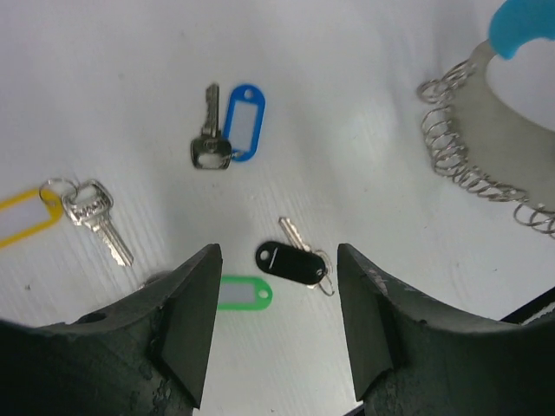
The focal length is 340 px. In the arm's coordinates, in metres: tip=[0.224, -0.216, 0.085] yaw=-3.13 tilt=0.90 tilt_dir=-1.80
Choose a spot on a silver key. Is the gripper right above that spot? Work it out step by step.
Silver key: pixel (89, 212)
Going straight down, the gripper lands at: (246, 236)
Offset right in the picture ≈ -0.090 m
Offset up in the picture ≈ 0.017 m
Picture right, in the arm's axes = (cos(yaw), sin(yaw)) = (cos(-3.13), sin(-3.13)) = (-1.000, -0.012)
Picture up, in the arm's axes = (-sin(yaw), cos(yaw)) = (0.012, -1.000)
Move = offset right * picture right + offset up * picture up = -0.090 * (-1.000, -0.012) + 0.017 * (0.012, -1.000) = (0.090, -0.016) m
Target = tip + move = (0.224, -0.216) + (0.090, -0.016) = (0.314, -0.232) m
Length of the move = sqrt(0.090^2 + (-0.016)^2) = 0.091 m
Lined up (within 0.02 m)? 0.091 >= 0.02, so no
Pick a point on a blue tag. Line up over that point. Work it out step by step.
Blue tag: pixel (247, 103)
Going straight down, the gripper lands at: (246, 236)
Offset right in the picture ≈ 0.000 m
Offset up in the picture ≈ 0.083 m
Picture right, in the arm's axes = (cos(yaw), sin(yaw)) = (cos(-3.13), sin(-3.13)) = (-1.000, -0.012)
Picture up, in the arm's axes = (-sin(yaw), cos(yaw)) = (0.012, -1.000)
Move = offset right * picture right + offset up * picture up = 0.000 * (-1.000, -0.012) + 0.083 * (0.012, -1.000) = (0.001, -0.083) m
Target = tip + move = (0.224, -0.216) + (0.001, -0.083) = (0.225, -0.299) m
Length of the move = sqrt(0.001^2 + (-0.083)^2) = 0.083 m
Lined up before the move (within 0.02 m)? 0.083 >= 0.02, so no
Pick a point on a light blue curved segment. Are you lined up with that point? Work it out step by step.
Light blue curved segment: pixel (521, 22)
Going straight down, the gripper lands at: (246, 236)
Offset right in the picture ≈ 0.132 m
Offset up in the picture ≈ 0.116 m
Picture right, in the arm's axes = (cos(yaw), sin(yaw)) = (cos(-3.13), sin(-3.13)) = (-1.000, -0.012)
Picture up, in the arm's axes = (-sin(yaw), cos(yaw)) = (0.012, -1.000)
Move = offset right * picture right + offset up * picture up = 0.132 * (-1.000, -0.012) + 0.116 * (0.012, -1.000) = (-0.131, -0.118) m
Target = tip + move = (0.224, -0.216) + (-0.131, -0.118) = (0.093, -0.334) m
Length of the move = sqrt((-0.131)^2 + (-0.118)^2) = 0.176 m
Lined up (within 0.02 m)? 0.176 >= 0.02, so no
